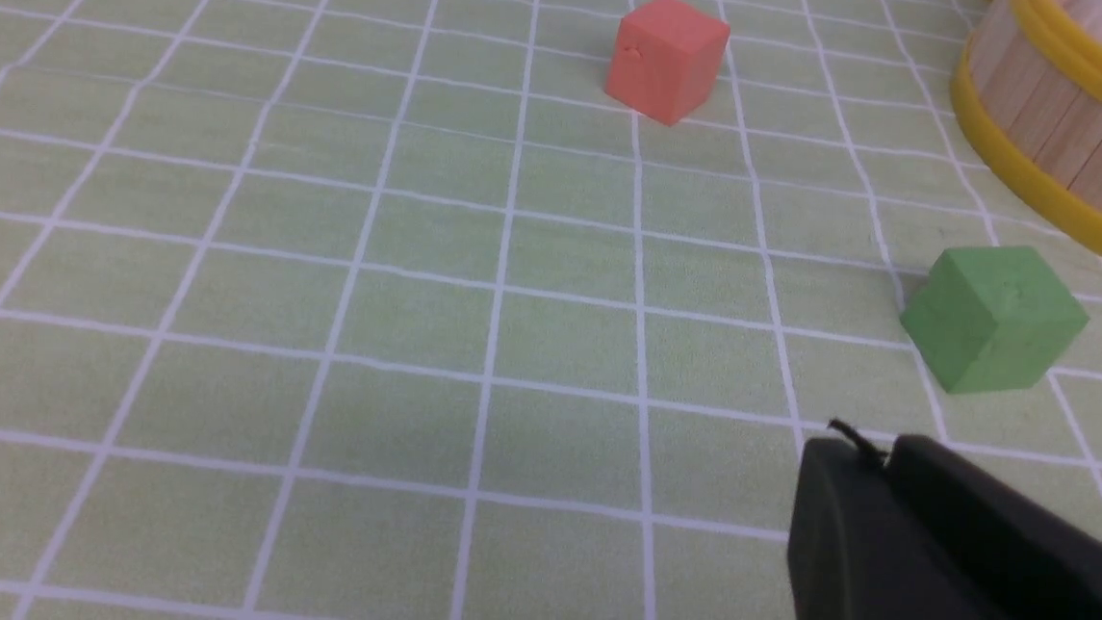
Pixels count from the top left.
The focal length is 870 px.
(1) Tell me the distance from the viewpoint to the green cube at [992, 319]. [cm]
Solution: 26.7 cm
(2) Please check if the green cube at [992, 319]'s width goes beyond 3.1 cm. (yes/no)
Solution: yes
